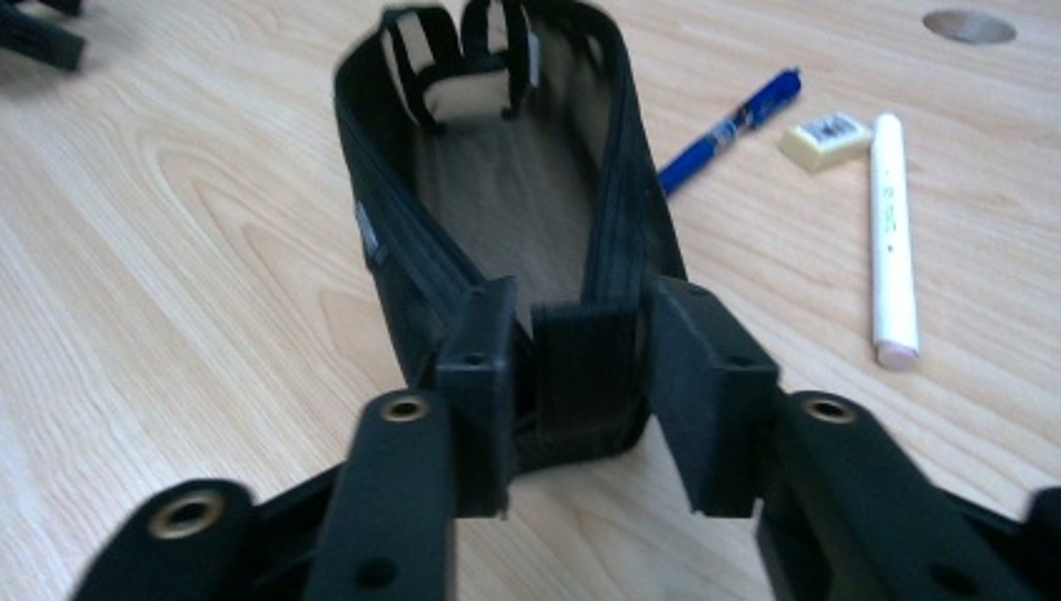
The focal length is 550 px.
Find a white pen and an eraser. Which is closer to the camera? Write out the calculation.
White pen: at (897, 344), depth: about 17.4 cm
Eraser: at (829, 138), depth: about 24.2 cm
Depths: 17.4 < 24.2
Closer: white pen
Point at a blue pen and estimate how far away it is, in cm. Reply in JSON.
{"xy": [779, 93], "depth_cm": 27.7}
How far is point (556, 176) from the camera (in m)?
0.241
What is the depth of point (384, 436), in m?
0.065
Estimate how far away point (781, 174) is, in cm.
24.8
